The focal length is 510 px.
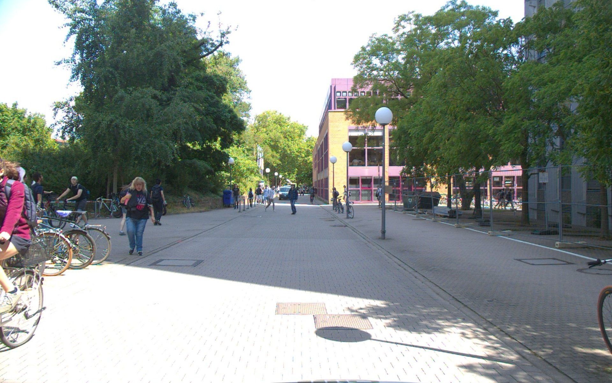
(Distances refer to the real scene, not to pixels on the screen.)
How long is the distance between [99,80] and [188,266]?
18.9 meters

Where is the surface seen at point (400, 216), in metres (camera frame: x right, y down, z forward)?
(4.72, 1.40, 27.14)

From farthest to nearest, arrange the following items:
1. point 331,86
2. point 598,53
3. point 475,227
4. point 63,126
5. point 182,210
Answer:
point 331,86, point 182,210, point 63,126, point 475,227, point 598,53

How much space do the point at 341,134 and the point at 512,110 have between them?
34629mm

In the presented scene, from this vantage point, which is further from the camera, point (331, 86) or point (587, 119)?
point (331, 86)

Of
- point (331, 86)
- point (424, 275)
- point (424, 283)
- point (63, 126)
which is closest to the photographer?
point (424, 283)

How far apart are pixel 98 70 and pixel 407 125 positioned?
16296 millimetres

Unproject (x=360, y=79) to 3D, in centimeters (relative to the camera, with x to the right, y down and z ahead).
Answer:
(366, -757, 3768)

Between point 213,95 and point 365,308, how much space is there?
32.1 m

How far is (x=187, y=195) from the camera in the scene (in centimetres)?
3596

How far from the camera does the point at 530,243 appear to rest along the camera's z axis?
13.7 metres

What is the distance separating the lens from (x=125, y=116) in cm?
2357

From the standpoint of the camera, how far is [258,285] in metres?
8.20

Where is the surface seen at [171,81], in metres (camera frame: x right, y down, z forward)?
(-8.84, -6.42, 32.59)

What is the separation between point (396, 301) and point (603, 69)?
659 cm

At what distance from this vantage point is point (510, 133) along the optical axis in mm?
16340

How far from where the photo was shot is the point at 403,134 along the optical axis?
30.0 meters

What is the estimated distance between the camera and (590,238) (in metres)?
15.3

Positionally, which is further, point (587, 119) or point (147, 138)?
point (147, 138)

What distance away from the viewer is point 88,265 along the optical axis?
9431 millimetres

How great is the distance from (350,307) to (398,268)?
138 inches

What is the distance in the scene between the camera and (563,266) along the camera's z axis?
9683 mm

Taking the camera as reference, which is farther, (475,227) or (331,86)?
(331,86)
